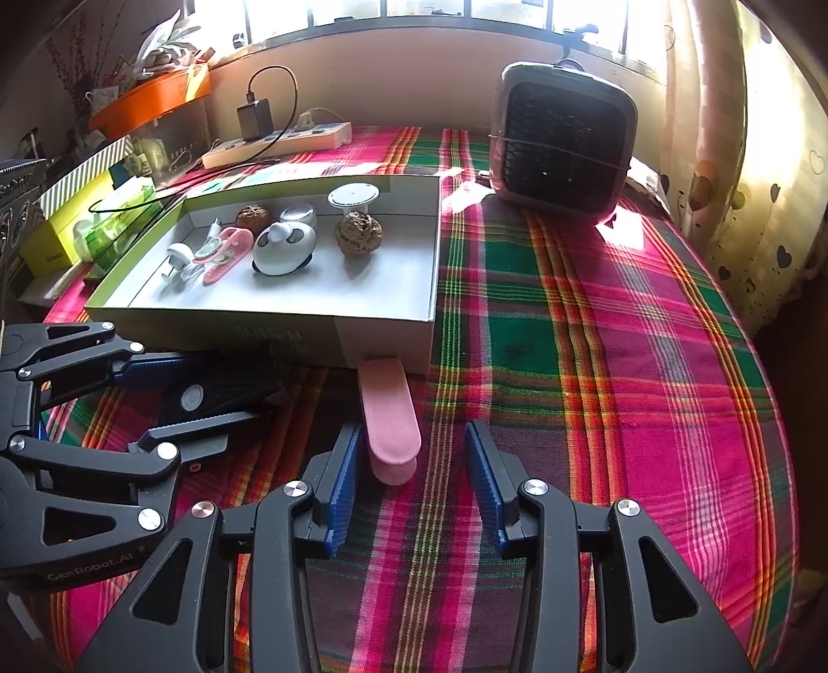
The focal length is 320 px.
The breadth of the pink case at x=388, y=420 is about 18 millimeters.
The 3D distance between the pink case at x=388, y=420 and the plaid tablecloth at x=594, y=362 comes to 113 millimeters.
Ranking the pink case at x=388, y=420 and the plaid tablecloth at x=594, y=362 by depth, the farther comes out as the plaid tablecloth.
